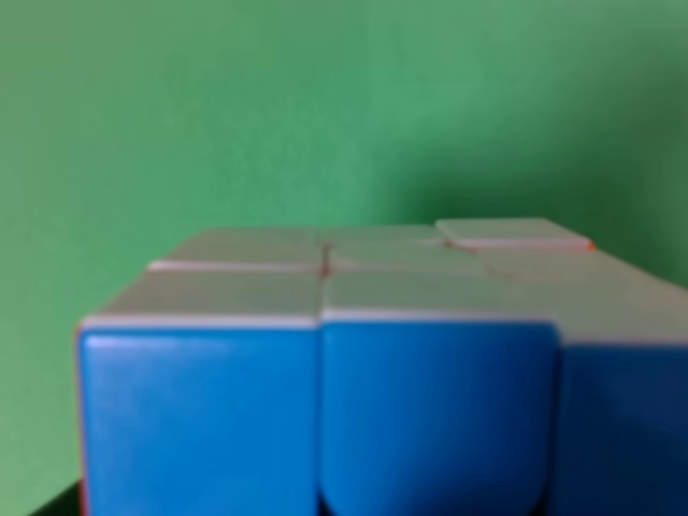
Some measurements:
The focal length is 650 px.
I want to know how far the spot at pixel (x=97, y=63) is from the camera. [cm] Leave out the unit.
20.9
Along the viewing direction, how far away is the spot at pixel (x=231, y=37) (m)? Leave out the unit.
0.212
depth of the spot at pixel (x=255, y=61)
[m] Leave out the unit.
0.214
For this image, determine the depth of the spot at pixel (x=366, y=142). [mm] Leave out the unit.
219
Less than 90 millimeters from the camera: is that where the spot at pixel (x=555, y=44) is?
no
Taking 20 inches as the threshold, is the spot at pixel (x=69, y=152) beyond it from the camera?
no
